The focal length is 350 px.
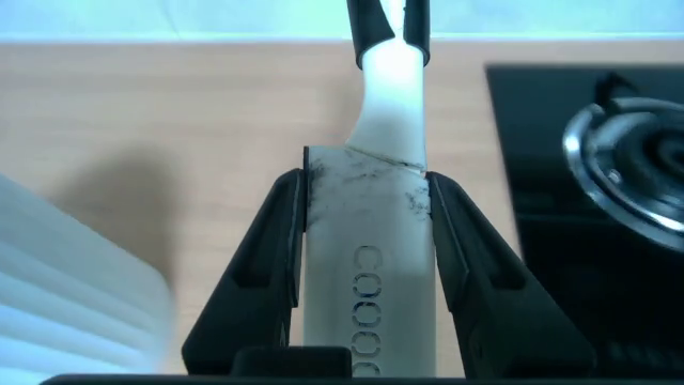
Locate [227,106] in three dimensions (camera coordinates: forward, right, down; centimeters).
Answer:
(56.5, -18.4, -13.8)

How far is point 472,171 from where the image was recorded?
45.3cm

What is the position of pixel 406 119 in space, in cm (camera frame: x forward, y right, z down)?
(12.8, 2.4, -2.6)

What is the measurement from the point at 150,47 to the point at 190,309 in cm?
50.0

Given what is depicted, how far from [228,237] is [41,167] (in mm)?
336

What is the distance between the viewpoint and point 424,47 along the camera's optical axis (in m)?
0.14

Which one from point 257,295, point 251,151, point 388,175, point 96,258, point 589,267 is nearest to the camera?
point 257,295

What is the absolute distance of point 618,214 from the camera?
0.39 meters

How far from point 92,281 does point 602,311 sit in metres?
0.44

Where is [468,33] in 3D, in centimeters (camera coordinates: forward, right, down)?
(57.2, 20.9, -25.9)

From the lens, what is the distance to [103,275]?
257mm

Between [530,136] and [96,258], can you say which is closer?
[96,258]

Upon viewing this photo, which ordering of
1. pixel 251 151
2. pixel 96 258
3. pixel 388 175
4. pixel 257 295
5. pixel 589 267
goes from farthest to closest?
pixel 251 151 → pixel 589 267 → pixel 96 258 → pixel 388 175 → pixel 257 295

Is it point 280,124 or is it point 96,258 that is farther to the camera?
point 280,124

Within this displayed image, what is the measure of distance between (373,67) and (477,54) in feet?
1.65

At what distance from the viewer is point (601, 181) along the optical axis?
410mm

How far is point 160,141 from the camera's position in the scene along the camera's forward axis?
530 mm

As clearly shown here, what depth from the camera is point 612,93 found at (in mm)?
486

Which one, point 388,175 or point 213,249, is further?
point 213,249

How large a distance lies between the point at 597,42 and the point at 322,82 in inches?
17.22

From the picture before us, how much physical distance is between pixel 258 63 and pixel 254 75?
24mm

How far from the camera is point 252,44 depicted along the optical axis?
0.61 meters

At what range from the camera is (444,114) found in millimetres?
511
